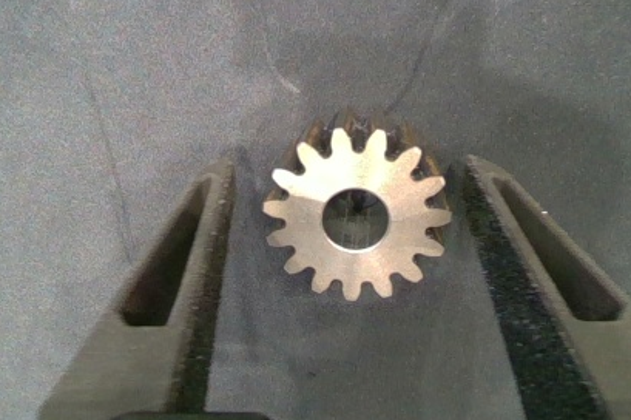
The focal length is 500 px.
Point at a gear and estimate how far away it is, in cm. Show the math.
Location: (361, 218)
Endpoints: (291, 158), (414, 261)
Size in pixels = sqrt((414 - 291)**2 + (261 - 158)**2) = 160 px
Actual size ~ 3.6 cm
Distance from the camera = focal length * actual size / size in pixels = 500 * 3.6 / 160 = 11.2 cm
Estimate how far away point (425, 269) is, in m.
0.14
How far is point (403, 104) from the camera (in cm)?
12.5
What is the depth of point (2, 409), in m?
0.18
